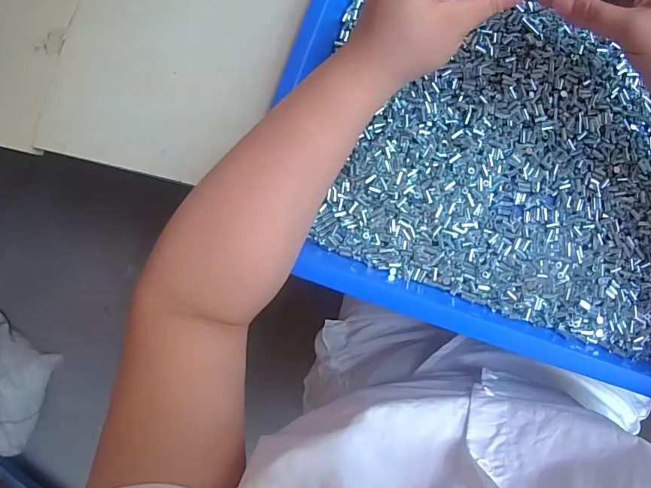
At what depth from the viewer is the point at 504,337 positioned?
304mm

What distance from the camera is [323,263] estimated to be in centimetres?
34.9

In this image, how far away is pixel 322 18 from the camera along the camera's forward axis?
33.0 cm

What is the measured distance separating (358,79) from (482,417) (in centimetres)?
21.6

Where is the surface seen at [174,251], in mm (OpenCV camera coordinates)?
(-96, 4, 283)

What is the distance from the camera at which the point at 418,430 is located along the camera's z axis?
25.2cm

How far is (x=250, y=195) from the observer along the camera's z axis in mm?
280

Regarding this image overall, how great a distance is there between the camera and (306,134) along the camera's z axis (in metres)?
0.273

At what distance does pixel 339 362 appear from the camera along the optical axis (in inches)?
20.13

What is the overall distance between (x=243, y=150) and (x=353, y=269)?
0.394 ft

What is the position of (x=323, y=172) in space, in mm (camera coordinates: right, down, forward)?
(-1, -45, 288)

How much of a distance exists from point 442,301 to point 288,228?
0.121 metres

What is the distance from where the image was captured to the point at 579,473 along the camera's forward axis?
0.200 meters

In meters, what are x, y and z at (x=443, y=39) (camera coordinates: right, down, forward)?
(0.065, -0.117, 0.241)

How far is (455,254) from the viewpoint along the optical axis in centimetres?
32.4
